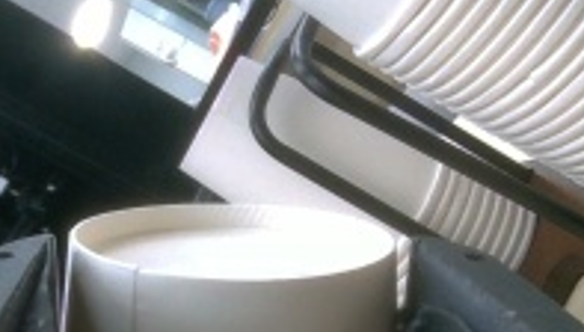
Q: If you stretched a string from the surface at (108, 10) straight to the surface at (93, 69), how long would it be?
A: about 85.1 in
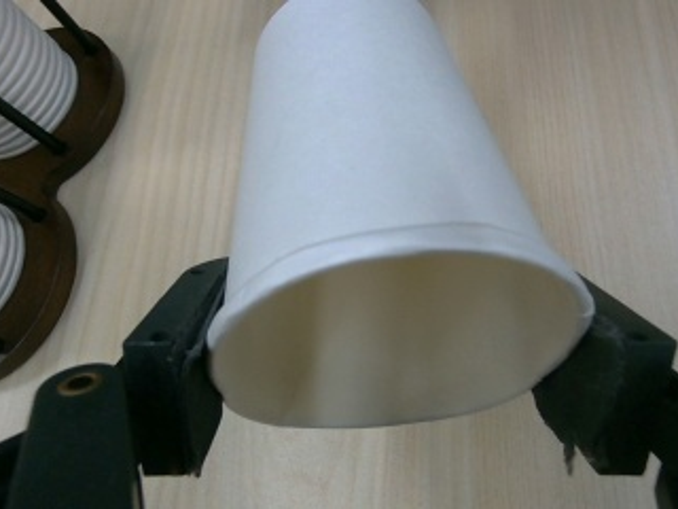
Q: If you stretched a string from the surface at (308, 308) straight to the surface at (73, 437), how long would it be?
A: about 1.3 in
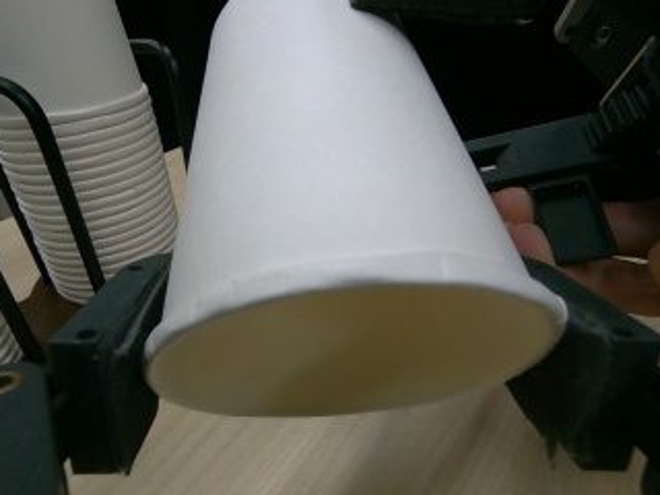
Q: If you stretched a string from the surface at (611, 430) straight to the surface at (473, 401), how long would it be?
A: about 4.8 in
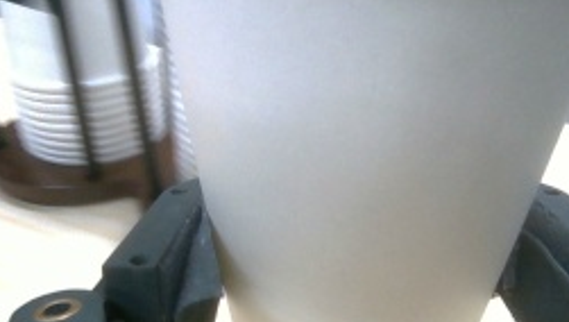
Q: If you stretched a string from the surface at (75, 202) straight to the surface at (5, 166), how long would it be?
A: about 1.8 in
